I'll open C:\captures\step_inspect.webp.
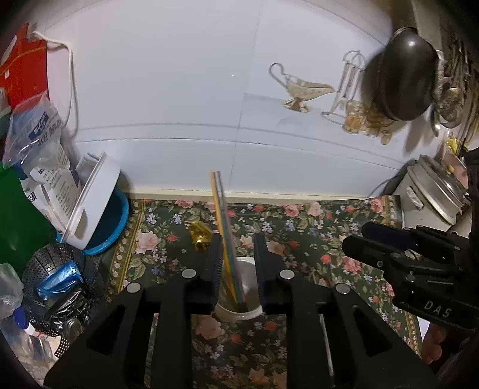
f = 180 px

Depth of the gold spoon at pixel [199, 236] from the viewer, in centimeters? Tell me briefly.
Depth: 23.3 cm.
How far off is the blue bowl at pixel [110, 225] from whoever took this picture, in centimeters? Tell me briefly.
Estimated at 33.7 cm.
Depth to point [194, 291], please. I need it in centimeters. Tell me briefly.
About 7.3 cm.
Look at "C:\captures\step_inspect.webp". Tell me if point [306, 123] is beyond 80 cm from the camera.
nope
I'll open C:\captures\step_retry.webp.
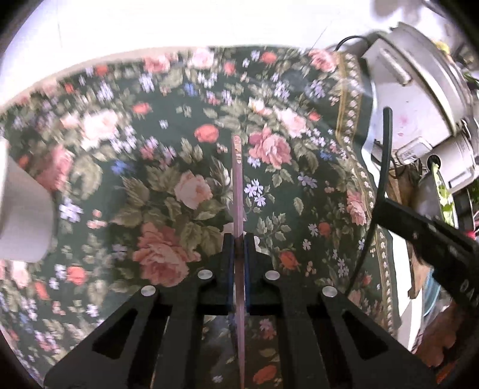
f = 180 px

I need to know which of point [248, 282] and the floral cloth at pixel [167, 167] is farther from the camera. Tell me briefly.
The floral cloth at pixel [167, 167].
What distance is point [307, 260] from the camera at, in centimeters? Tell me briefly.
17.2 cm from the camera.
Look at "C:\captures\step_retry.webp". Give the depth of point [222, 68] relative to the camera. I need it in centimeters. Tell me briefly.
Depth: 23.7 cm.
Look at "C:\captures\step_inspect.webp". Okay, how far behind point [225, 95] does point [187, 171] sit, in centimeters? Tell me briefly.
Approximately 10.0 cm.
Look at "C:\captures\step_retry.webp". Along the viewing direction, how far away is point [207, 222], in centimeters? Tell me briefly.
About 16.4 cm from the camera.
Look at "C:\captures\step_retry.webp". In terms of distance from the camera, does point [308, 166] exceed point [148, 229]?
yep
